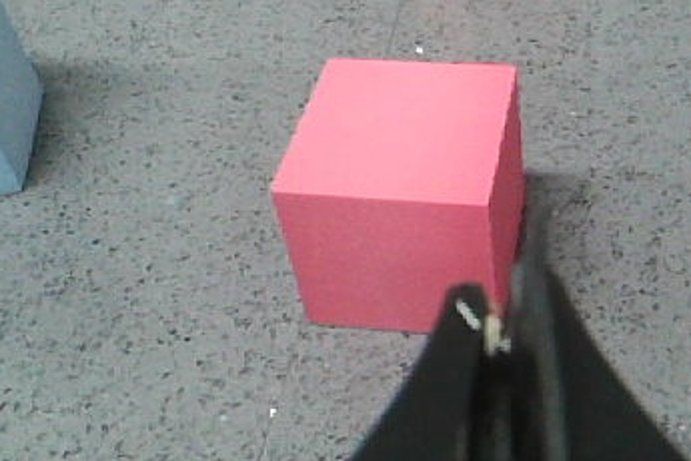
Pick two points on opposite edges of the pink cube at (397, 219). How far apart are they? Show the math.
True span ~ 8.2 cm
Endpoints: (393, 328), (403, 62)
Span in pixels = sqrt((403 - 393)**2 + (328 - 62)**2) = 266 px
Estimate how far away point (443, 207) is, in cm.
26.6
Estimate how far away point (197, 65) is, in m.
0.418
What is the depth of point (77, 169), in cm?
37.3
